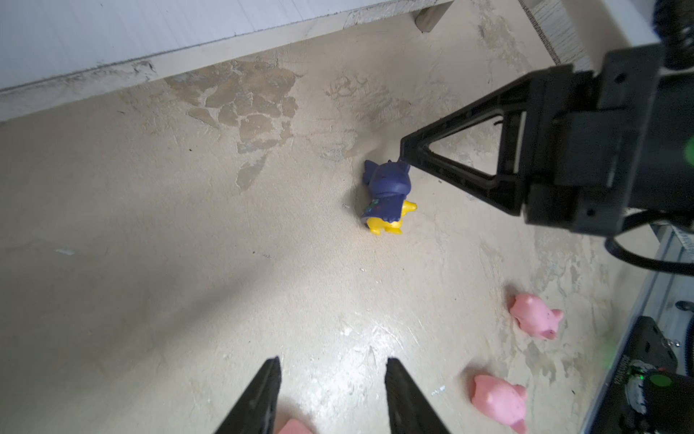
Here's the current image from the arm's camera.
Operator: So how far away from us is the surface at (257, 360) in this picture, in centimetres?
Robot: It's about 16.8 cm away.
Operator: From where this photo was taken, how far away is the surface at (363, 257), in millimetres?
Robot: Somewhere near 212 mm.
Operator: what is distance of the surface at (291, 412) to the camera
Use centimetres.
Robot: Its depth is about 16.8 cm.
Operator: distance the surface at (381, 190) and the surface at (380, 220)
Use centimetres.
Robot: Estimated: 2.4 cm.
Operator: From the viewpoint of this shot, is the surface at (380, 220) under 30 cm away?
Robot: Yes.
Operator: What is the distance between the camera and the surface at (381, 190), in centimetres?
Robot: Depth: 20.4 cm.
